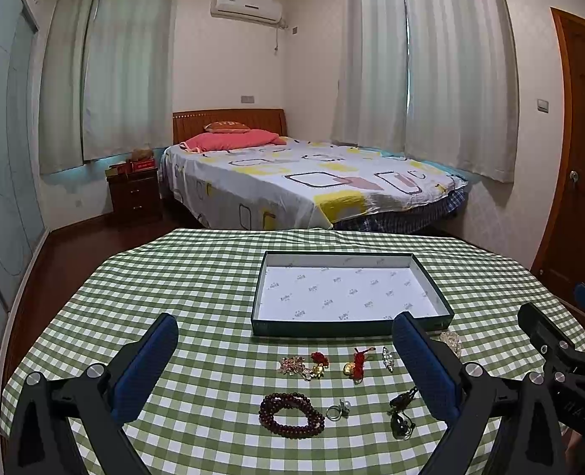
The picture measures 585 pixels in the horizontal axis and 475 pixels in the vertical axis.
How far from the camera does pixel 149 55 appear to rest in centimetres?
167.6

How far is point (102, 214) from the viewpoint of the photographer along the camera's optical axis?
6.637 ft

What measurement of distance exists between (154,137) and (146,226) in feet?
2.796

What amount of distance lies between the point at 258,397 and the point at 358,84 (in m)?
2.385

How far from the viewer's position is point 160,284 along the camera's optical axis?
471mm

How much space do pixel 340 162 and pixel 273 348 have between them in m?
1.334

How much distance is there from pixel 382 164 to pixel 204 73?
2060 millimetres

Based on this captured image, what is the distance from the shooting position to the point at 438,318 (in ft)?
1.157

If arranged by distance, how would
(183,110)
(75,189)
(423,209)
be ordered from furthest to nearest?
1. (183,110)
2. (75,189)
3. (423,209)

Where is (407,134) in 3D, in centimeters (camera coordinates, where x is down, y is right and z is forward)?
(-81.6, 90.7, 178.8)

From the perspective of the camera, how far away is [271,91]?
9.102ft

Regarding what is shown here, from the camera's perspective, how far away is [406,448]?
0.195 m

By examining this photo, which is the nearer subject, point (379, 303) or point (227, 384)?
point (227, 384)

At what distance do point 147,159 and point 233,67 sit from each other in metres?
1.419

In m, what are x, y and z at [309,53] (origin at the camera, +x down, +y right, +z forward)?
(-2.055, 0.201, 2.352)

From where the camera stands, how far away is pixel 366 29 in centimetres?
162.1

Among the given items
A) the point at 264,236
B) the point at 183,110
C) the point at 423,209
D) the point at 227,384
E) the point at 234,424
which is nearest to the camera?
the point at 234,424

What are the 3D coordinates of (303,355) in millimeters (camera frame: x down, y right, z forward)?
(165, 15, 336)

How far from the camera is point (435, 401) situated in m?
0.066

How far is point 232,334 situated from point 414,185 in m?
1.224

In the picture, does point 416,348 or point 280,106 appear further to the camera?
point 280,106

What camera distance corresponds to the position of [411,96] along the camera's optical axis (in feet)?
5.373

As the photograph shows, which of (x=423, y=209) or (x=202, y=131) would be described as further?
(x=202, y=131)
